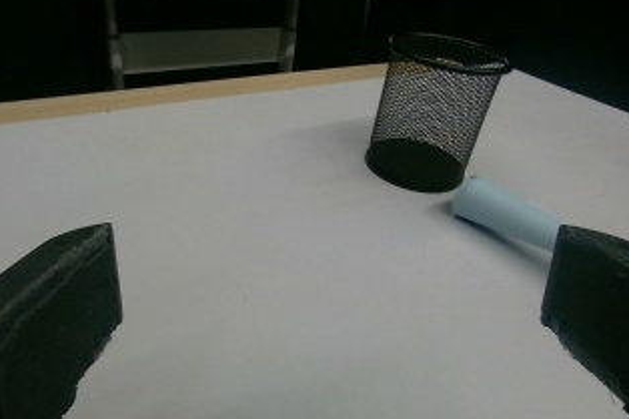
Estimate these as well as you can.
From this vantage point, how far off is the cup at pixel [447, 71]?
Depth: 28.3 cm.
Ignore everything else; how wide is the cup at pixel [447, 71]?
Around 7.6 cm, I'd say.
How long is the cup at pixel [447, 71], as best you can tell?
Maybe 12.6 cm.
